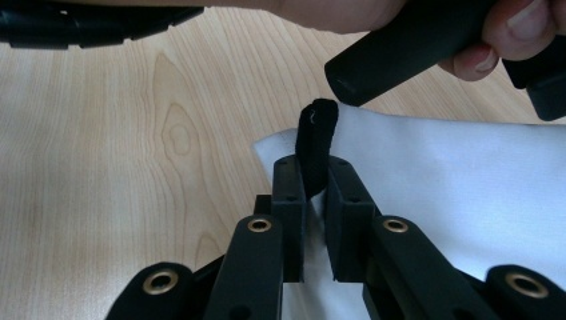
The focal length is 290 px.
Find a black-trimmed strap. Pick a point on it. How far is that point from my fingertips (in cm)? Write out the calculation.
Where the fingertips would meet: pixel (305, 176), depth: about 11.2 cm
Black-trimmed strap: pixel (315, 154), depth: about 10.0 cm
Forward = object depth - fingertip depth = 10.0 - 11.2 = -1.2 cm
Right of the fingertips: about 0.3 cm
Down from the fingertips: about -0.8 cm
Distance = sqrt(forward^2 + right^2 + down^2) = sqrt((-1.2)^2 + 0.3^2 + (-0.8)^2) = 1.5 cm
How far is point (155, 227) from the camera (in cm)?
15.4
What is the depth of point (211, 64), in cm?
22.8
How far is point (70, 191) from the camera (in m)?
0.16
